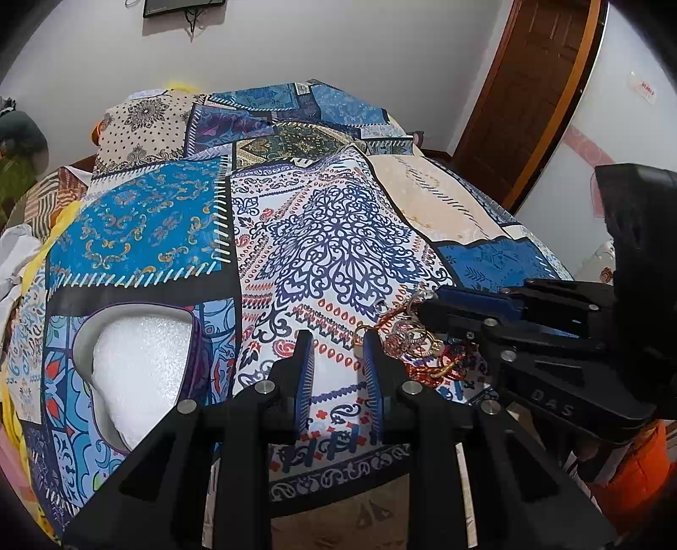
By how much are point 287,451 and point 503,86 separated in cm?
226.6

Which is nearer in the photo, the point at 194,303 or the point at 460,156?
the point at 194,303

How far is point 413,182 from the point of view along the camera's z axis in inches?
13.19

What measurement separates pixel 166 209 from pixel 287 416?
250 mm

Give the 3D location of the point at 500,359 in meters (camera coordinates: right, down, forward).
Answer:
(0.065, 0.035, 0.087)

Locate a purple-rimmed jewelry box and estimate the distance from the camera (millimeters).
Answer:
(140,360), 119 millimeters

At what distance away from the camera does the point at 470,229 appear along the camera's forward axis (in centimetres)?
26.0

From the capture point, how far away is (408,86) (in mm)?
1403

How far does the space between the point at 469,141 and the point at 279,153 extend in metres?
2.04

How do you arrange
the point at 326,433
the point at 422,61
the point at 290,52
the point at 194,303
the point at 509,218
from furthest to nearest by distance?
the point at 422,61 → the point at 290,52 → the point at 509,218 → the point at 194,303 → the point at 326,433

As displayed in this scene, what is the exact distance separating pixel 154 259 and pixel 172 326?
0.09m

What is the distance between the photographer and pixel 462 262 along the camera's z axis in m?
0.20

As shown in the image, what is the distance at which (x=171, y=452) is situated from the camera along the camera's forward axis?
4.6 cm

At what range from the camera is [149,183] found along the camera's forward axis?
0.842 ft

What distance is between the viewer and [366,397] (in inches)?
4.70

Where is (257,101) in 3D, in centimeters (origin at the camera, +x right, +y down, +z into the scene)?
(-22.8, -47.5, 58.4)

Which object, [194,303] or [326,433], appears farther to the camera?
[194,303]

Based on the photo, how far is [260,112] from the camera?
56.1 cm
